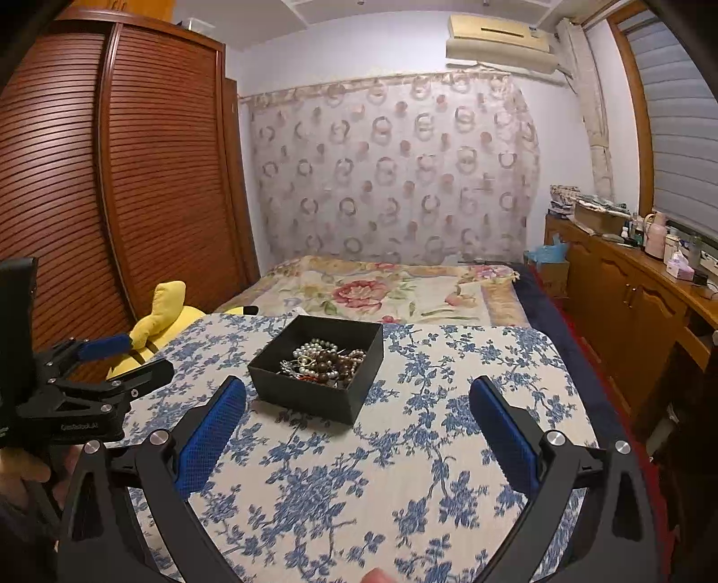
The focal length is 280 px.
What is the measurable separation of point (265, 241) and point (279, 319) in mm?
2069

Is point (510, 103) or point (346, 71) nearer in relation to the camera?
point (510, 103)

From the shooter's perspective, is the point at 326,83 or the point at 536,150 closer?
the point at 536,150

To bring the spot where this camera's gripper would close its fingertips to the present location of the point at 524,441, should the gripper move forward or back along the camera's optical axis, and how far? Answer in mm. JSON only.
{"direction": "back", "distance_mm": 64}

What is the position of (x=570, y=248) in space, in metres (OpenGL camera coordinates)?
(1.433, 0.366, -1.433)

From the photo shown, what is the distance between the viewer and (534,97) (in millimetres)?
1356

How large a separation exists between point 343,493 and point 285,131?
238.0 centimetres

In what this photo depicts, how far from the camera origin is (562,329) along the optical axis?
81.1 cm

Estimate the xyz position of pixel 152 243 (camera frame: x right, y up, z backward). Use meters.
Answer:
(-0.767, 0.222, -0.811)

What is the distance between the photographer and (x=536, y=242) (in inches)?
74.36

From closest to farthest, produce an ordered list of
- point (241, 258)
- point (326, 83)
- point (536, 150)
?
point (241, 258) < point (536, 150) < point (326, 83)

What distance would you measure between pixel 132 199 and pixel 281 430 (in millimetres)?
960

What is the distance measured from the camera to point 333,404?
27.0cm

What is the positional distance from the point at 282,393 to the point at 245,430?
6.5 centimetres

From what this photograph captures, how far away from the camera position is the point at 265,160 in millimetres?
2031

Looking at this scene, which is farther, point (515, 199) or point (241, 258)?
point (515, 199)

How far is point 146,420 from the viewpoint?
27.3cm

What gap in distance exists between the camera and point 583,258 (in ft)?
4.181

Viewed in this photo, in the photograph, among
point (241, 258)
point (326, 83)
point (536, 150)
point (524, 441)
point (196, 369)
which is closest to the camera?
point (524, 441)

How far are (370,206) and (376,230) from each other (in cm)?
20.1

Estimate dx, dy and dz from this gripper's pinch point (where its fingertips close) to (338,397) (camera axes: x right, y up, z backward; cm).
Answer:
(-2.0, -5.8, -13.3)

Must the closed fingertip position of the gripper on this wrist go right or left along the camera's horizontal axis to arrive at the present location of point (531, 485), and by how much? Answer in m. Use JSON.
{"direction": "right", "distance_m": 0.047}

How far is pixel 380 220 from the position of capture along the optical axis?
210.8cm

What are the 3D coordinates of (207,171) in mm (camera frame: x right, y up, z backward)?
(-711, 619, -1060)

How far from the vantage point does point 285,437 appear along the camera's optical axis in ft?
0.886

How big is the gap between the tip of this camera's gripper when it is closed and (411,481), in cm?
15.9

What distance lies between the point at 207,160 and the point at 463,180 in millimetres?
1713
